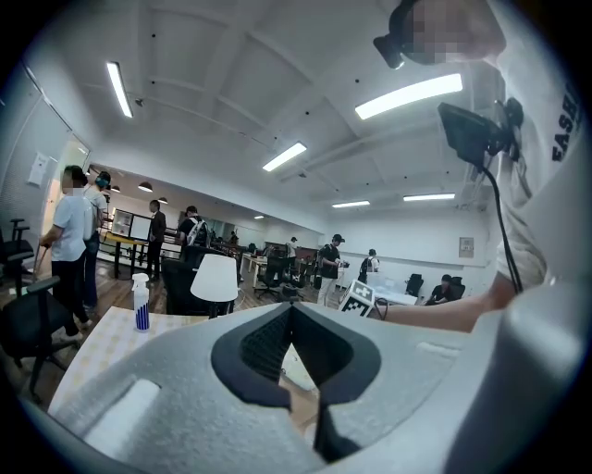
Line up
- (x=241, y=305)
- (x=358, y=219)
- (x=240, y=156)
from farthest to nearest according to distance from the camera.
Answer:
(x=358, y=219) → (x=240, y=156) → (x=241, y=305)

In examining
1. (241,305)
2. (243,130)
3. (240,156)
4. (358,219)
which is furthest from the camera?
(358,219)

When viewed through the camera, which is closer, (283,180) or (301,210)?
(283,180)

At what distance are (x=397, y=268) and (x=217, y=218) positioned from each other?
7.028m

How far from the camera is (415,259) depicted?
3.388m

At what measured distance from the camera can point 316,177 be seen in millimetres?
3933

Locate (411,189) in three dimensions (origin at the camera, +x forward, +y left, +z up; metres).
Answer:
(3.125, -3.295, 1.276)

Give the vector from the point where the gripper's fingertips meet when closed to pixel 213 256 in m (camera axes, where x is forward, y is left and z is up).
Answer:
(0.457, 0.360, -0.043)

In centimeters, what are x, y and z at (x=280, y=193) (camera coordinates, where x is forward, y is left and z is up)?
(448.1, 40.1, 138.2)

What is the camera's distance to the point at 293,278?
3.402 metres

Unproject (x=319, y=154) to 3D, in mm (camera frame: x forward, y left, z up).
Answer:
(3101, -648, 1970)

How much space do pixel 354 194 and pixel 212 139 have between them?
4.536m

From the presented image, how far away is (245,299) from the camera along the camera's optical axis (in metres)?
2.688

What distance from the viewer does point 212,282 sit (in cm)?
51.8

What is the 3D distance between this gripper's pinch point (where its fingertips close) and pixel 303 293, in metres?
3.976

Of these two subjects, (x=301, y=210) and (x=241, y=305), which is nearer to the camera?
(x=241, y=305)

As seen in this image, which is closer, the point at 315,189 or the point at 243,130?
the point at 243,130

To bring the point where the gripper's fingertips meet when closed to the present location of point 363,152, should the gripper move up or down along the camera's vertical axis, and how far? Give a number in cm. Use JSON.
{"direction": "up", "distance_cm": 178.9}

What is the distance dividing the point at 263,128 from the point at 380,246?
15.780ft

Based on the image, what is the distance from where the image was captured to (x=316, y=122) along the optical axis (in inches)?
89.77

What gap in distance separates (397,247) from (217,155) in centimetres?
592.2

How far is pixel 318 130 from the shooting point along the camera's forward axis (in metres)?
2.438

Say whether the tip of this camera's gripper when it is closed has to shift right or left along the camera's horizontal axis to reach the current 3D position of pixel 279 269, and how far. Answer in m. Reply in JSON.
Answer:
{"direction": "left", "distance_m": 0.293}

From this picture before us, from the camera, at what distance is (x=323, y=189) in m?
4.649

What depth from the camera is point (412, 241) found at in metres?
3.568

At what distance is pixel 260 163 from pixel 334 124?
2.418 meters

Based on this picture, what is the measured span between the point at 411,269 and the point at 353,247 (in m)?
2.061
